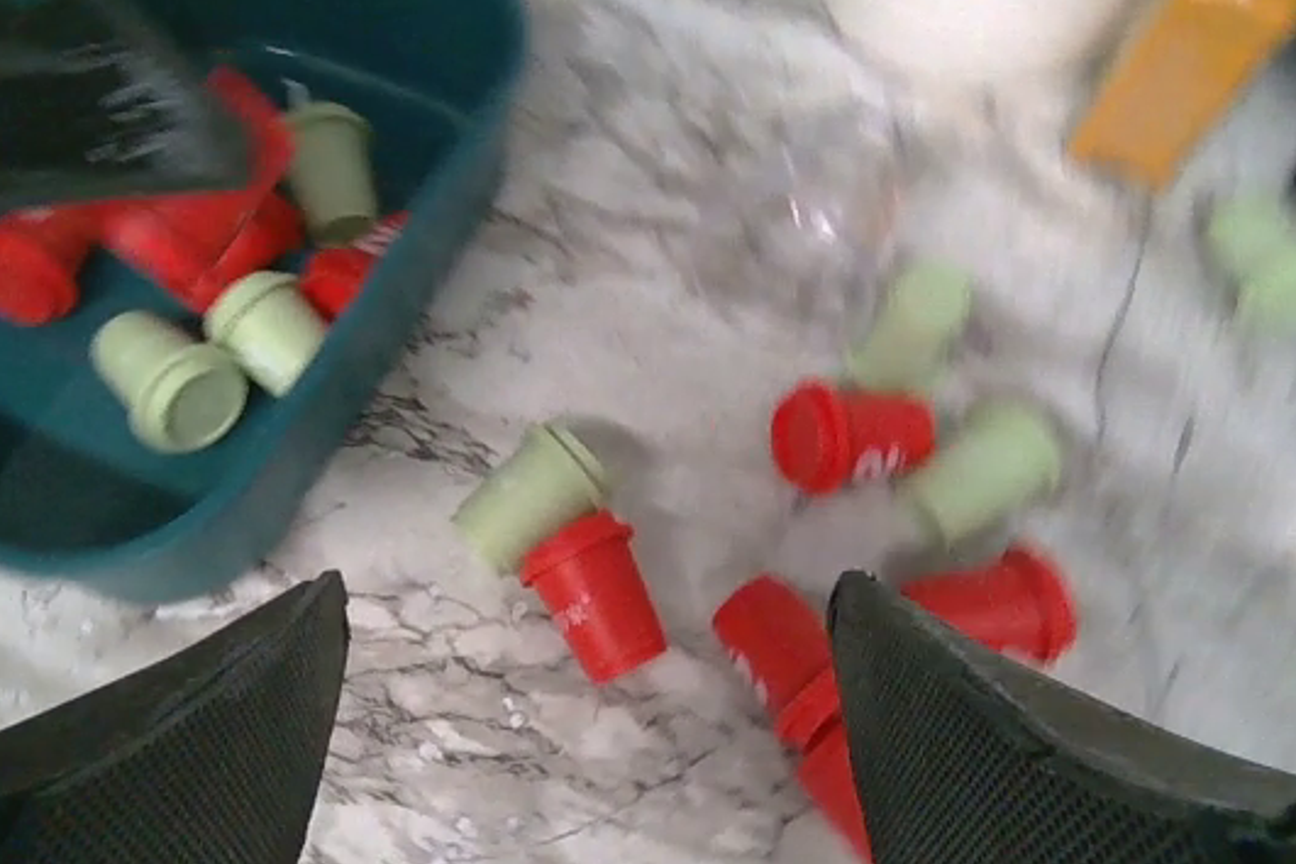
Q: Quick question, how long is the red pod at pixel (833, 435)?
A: roughly 2.0 in
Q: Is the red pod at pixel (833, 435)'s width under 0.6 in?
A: no
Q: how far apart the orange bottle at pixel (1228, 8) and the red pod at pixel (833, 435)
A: roughly 7.2 in
